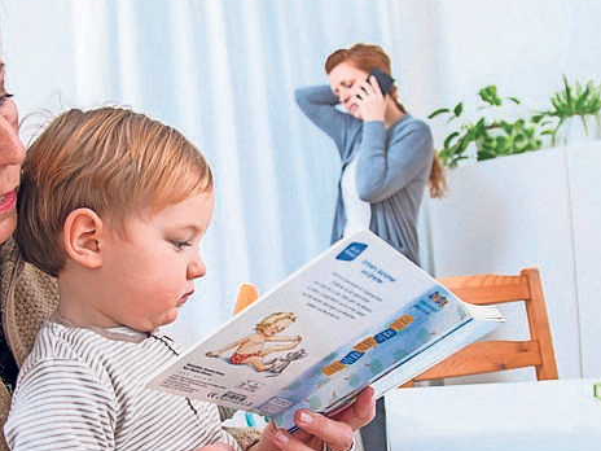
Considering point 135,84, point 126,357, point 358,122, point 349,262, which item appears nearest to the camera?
point 349,262

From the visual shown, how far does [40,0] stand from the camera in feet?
7.73

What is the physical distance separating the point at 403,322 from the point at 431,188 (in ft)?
7.95

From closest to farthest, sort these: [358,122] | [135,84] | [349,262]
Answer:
[349,262] → [135,84] → [358,122]

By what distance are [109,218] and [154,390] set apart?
183 mm

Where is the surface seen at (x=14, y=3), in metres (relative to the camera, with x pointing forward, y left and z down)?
(2.27, 0.79, -0.61)

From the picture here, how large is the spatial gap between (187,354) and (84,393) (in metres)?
0.12

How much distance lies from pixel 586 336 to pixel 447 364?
1.12 metres

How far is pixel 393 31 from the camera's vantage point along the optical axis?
349 cm

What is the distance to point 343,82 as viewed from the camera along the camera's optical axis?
9.64 ft

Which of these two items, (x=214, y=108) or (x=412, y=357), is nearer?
(x=412, y=357)

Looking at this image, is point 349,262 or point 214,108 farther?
point 214,108

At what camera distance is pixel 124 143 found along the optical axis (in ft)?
2.87

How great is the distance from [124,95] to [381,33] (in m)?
1.32

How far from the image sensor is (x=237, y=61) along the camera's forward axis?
114 inches

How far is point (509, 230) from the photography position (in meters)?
3.00

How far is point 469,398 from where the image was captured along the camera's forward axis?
1307 mm

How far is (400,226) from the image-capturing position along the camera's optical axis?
2.86m

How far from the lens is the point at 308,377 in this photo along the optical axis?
2.79 feet

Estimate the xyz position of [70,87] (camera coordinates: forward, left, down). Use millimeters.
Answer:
(2404, 667, -401)

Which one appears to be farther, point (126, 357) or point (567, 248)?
point (567, 248)

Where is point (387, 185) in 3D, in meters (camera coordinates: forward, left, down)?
(2.77, -0.28, -0.13)

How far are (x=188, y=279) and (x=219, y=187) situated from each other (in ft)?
6.17
